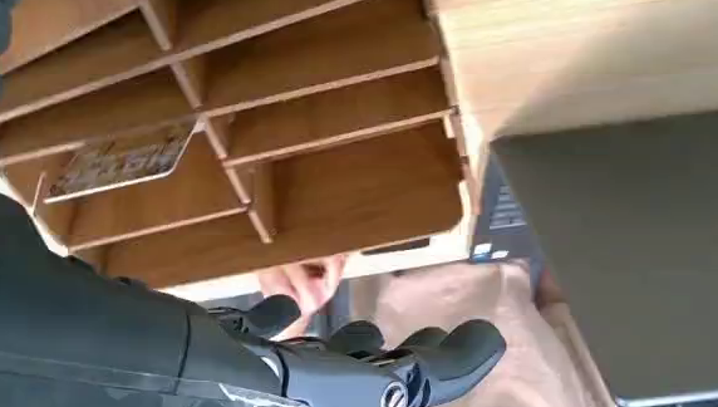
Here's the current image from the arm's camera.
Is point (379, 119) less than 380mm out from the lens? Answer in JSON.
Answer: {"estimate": true}
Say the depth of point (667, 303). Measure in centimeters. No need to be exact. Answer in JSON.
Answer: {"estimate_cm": 27}
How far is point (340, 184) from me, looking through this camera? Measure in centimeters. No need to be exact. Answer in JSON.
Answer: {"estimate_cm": 28}
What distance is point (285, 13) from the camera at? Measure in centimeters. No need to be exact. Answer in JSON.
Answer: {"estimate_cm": 20}
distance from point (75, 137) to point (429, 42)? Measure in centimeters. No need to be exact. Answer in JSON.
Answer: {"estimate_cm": 16}
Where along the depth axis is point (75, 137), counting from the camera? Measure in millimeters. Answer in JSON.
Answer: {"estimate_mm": 234}
